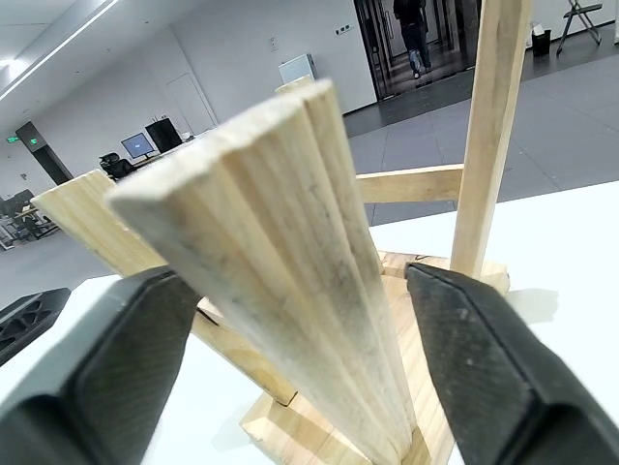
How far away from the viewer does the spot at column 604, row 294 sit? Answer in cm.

approximately 23.7 cm

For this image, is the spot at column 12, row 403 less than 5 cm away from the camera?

no

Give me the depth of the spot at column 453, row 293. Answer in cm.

approximately 7.3 cm

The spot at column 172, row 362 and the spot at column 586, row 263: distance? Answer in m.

approximately 0.347 m

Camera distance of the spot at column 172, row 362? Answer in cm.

approximately 7.5 cm

